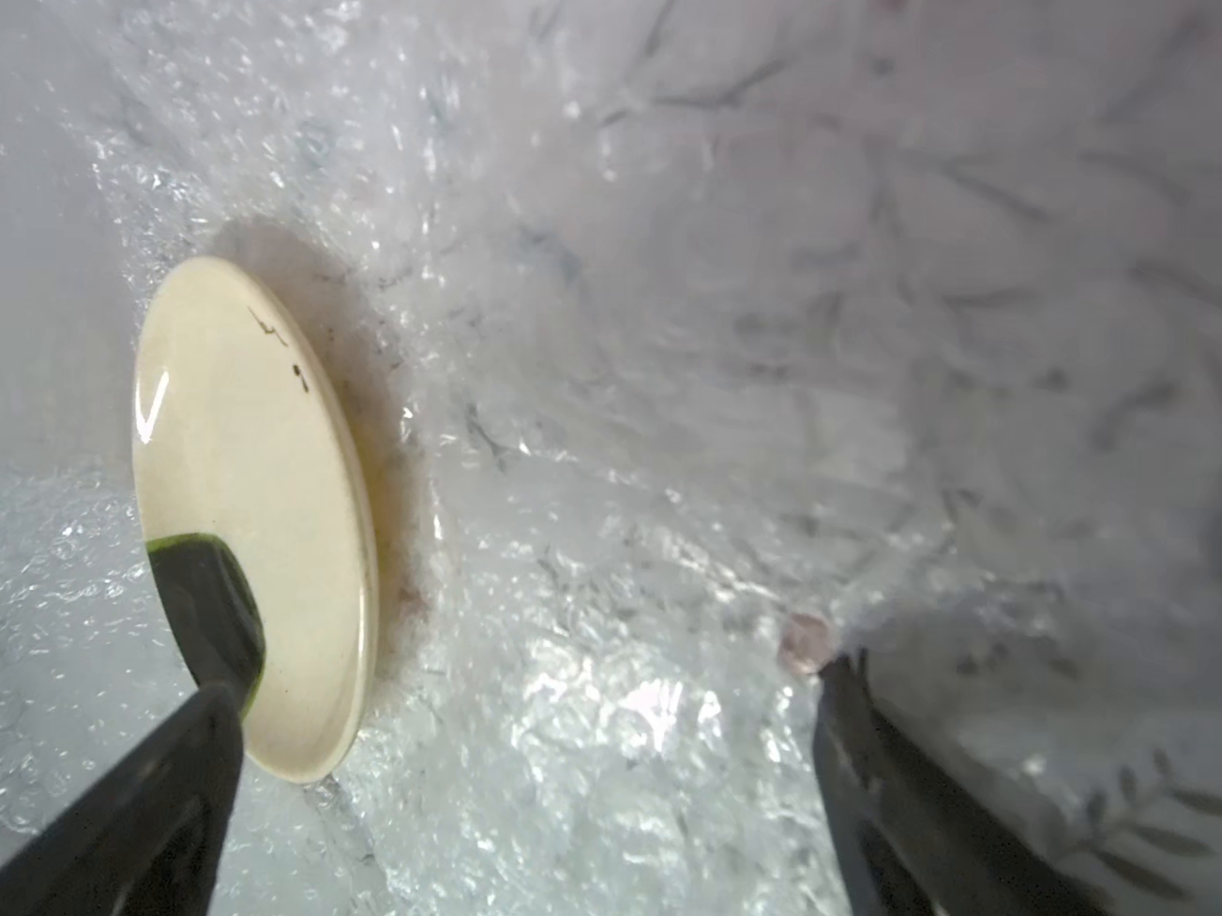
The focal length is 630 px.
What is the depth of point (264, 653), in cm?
22.3
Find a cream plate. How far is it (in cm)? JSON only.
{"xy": [246, 448], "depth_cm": 21.3}
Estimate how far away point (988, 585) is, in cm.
8.4
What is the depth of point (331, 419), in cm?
16.6
